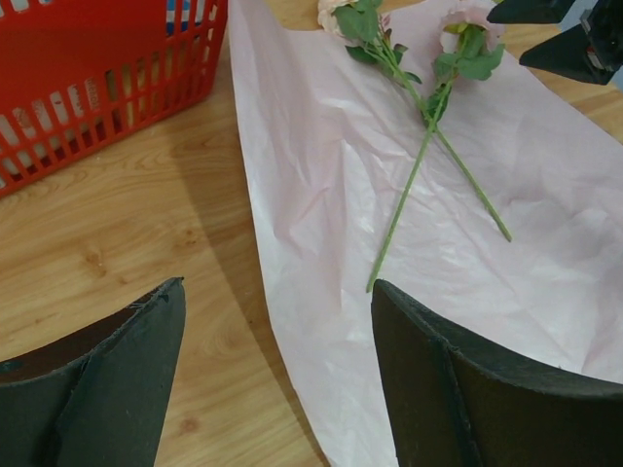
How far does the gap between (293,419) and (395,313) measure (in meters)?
0.278

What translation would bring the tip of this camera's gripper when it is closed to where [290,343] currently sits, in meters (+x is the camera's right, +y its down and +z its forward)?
(-0.006, 0.077, 0.214)

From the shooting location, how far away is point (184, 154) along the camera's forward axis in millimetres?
449

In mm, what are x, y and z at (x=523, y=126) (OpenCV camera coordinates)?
(282, -143, 583)

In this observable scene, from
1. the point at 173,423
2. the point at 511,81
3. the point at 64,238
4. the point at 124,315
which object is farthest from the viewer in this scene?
the point at 511,81

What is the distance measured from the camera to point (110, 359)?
0.258 ft

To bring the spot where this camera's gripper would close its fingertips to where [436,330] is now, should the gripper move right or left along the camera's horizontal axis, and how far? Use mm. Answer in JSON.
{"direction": "right", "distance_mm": 41}

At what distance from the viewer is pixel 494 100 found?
59.7 centimetres

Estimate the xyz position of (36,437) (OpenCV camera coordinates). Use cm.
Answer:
(-3.8, 2.8, 5.5)

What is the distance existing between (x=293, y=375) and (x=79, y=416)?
305mm

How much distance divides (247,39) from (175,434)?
0.337 metres

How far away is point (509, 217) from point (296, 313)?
11.55 inches

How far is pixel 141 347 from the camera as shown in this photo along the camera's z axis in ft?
0.318

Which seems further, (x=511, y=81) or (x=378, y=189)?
(x=511, y=81)

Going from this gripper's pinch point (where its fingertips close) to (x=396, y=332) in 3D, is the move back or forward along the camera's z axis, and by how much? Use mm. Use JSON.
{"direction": "back", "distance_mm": 29}

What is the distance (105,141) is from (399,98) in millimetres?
363

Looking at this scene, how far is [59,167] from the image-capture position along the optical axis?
40.7cm

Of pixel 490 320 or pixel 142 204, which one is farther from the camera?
pixel 490 320

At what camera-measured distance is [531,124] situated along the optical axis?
58.8 cm

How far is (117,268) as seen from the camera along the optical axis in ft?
1.242

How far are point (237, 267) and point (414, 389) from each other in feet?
1.044

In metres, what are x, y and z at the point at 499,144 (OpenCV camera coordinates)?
(0.242, -0.115, 0.560)

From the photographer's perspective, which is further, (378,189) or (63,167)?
(378,189)

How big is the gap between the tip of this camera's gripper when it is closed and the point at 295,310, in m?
0.226

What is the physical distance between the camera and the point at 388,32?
1.853ft

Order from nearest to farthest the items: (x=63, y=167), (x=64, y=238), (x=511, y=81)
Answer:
(x=64, y=238) < (x=63, y=167) < (x=511, y=81)

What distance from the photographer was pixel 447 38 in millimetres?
559
